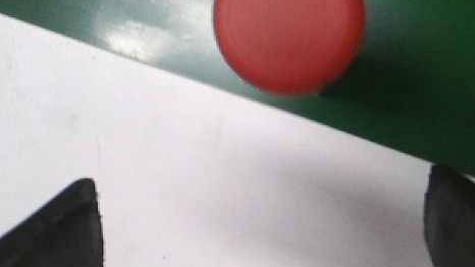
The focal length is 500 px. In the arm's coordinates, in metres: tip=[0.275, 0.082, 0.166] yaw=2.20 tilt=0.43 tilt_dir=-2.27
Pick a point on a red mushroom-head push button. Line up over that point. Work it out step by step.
Red mushroom-head push button: at (291, 14)
Where the gripper would land: (299, 151)
Error right in the image ≈ 0.007 m
Error up in the image ≈ 0.041 m
Image right, in the arm's axes = (cos(yaw), sin(yaw)) = (cos(2.20), sin(2.20)) = (-0.589, 0.808)
Image up, in the arm's axes = (-sin(yaw), cos(yaw)) = (-0.808, -0.589)
Move = error right × image right + error up × image up = 0.007 × (-0.589, 0.808) + 0.041 × (-0.808, -0.589) = (-0.037, -0.018) m
Target = tip + move = (0.275, 0.082) + (-0.037, -0.018) = (0.238, 0.064) m
Distance to move = √((-0.037)² + (-0.018)²) = 0.041 m
Lined up to begin with (within 0.02 m)? 0.041 ≥ 0.02, so no
